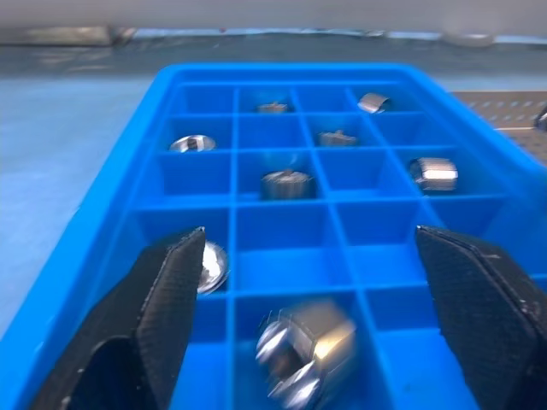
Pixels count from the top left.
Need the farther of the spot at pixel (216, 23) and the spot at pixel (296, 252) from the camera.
spot at pixel (216, 23)
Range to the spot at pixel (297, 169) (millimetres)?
234
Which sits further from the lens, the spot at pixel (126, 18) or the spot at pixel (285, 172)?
spot at pixel (126, 18)
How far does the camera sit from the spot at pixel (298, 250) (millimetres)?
201
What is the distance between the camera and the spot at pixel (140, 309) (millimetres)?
62
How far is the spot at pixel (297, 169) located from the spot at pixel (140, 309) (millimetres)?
183
